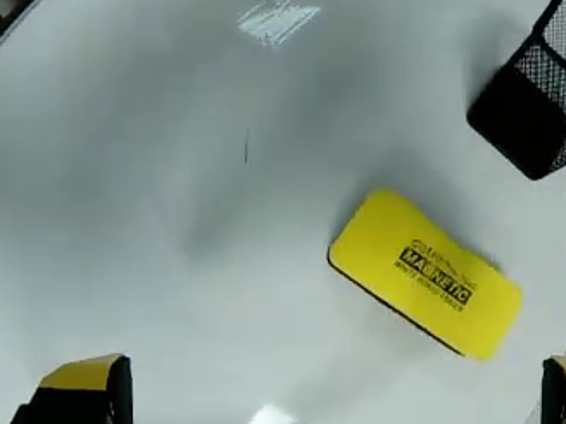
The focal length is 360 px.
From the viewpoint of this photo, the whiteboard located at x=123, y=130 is 9 in away.
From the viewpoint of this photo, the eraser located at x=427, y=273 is 7 in away.
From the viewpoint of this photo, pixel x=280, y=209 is 8 in away.
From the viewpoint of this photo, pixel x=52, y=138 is 9 in away.
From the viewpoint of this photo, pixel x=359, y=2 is 10 in away.
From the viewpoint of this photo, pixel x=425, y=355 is 8 in away.
